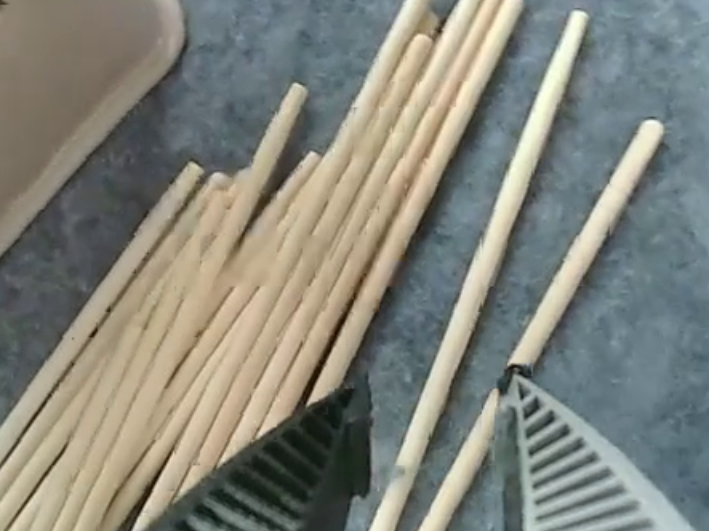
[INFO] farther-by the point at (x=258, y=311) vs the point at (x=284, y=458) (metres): 0.080
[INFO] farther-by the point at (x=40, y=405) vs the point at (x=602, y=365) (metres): 0.032
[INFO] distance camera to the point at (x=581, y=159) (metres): 0.182
